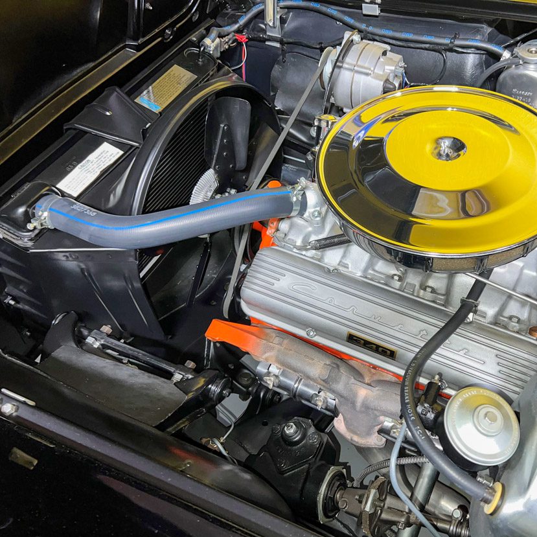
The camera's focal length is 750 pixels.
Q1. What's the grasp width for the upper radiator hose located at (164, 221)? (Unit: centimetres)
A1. 4.4 cm

